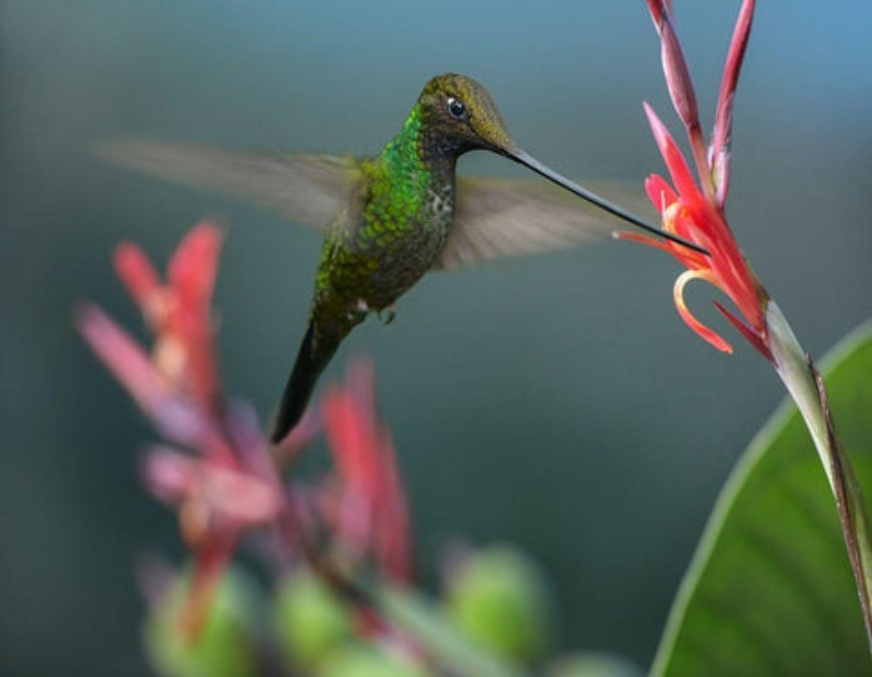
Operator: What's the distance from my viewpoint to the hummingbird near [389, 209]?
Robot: About 513mm
